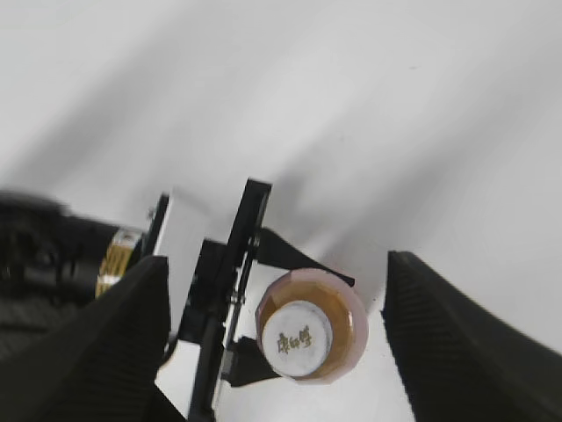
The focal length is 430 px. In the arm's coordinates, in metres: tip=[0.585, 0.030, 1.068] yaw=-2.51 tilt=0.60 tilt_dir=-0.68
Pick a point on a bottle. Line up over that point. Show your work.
Bottle: pixel (311, 316)
Going straight down, the gripper lands at: (313, 272)
Gap right in the picture ≈ 0.003 m
Gap up in the picture ≈ -0.017 m
Picture right, in the arm's axes = (cos(yaw), sin(yaw)) = (cos(-2.51), sin(-2.51)) = (-0.807, -0.590)
Picture up, in the arm's axes = (-sin(yaw), cos(yaw)) = (0.590, -0.807)
Move = gap right × picture right + gap up × picture up = 0.003 × (-0.807, -0.590) + (-0.017) × (0.590, -0.807) = (-0.012, 0.012) m
Target = tip + move = (0.585, 0.030) + (-0.012, 0.012) = (0.573, 0.042) m
Distance to move = √((-0.012)² + 0.012²) = 0.017 m
Lined up before moving (within 0.02 m)? 0.017 < 0.02, so yes
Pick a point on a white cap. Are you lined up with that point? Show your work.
White cap: pixel (297, 334)
Going straight down, the gripper lands at: (313, 272)
Gap right in the picture ≈ -0.003 m
Gap up in the picture ≈ -0.024 m
Picture right, in the arm's axes = (cos(yaw), sin(yaw)) = (cos(-2.51), sin(-2.51)) = (-0.807, -0.590)
Picture up, in the arm's axes = (-sin(yaw), cos(yaw)) = (0.590, -0.807)
Move = gap right × picture right + gap up × picture up = -0.003 × (-0.807, -0.590) + (-0.024) × (0.590, -0.807) = (-0.012, 0.021) m
Target = tip + move = (0.585, 0.030) + (-0.012, 0.021) = (0.573, 0.051) m
Distance to move = √((-0.012)² + 0.021²) = 0.024 m
Lined up (within 0.02 m)? 0.024 ≥ 0.02, so no
